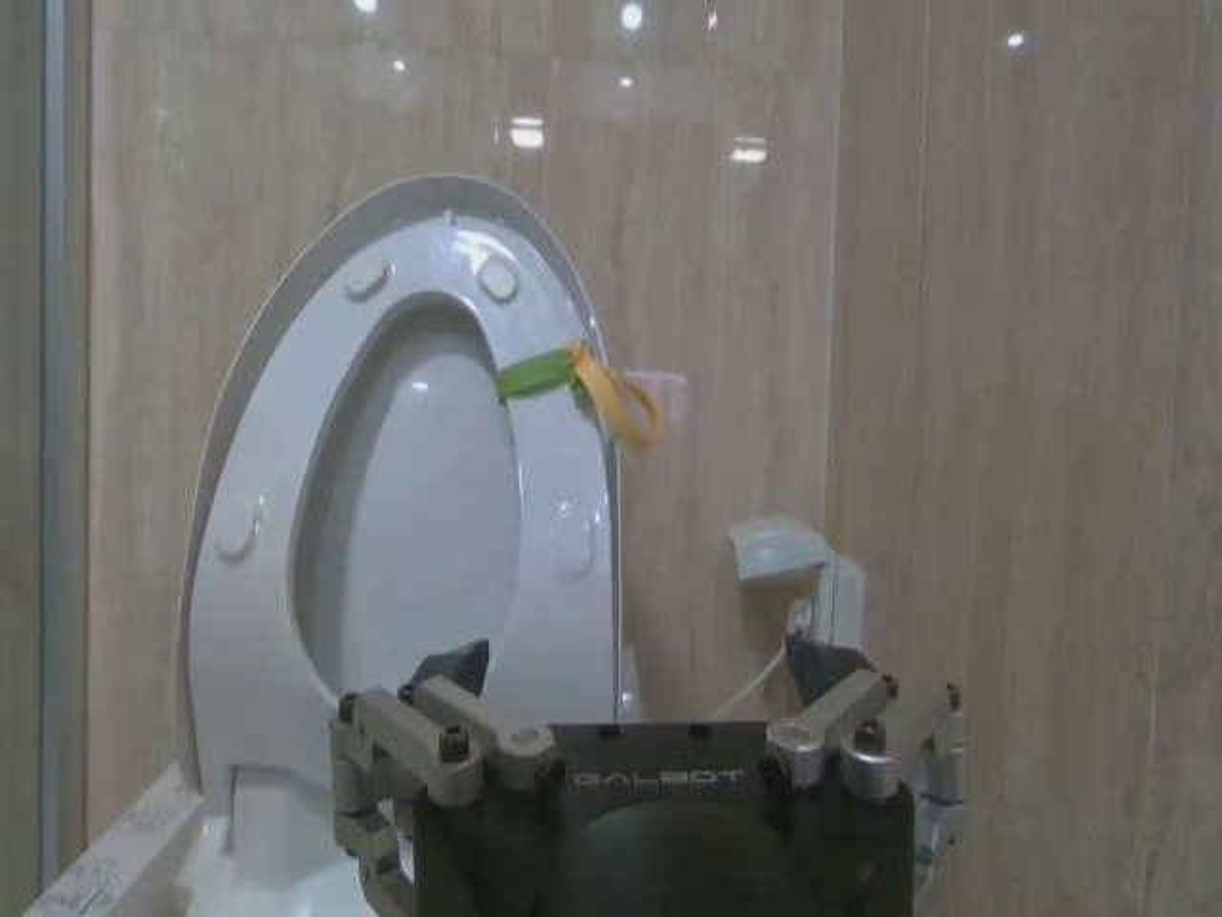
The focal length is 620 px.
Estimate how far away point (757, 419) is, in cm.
84.9
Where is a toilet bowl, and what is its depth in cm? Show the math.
Pixel: (388, 516)
Endpoints: (191, 545), (617, 545)
Span in pixels = 617 - 191 = 426 px
Physical span ≈ 37.7 cm
Depth = focal length * physical span / span in pixels = 620 * 37.7 / 426 = 54.9 cm
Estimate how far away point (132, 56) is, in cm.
85.1
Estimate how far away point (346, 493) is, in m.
0.592
